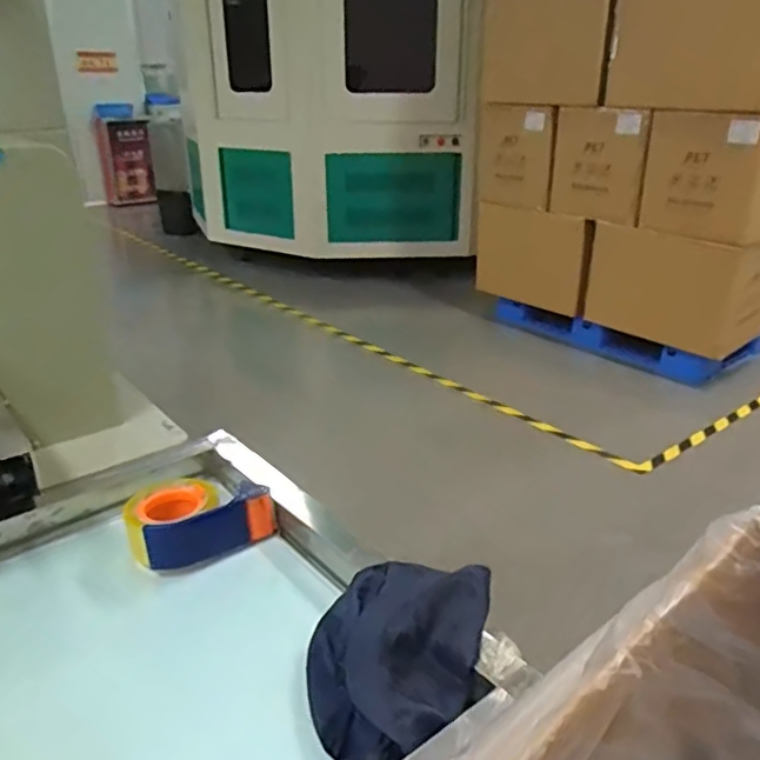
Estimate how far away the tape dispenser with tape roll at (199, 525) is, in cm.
80.6
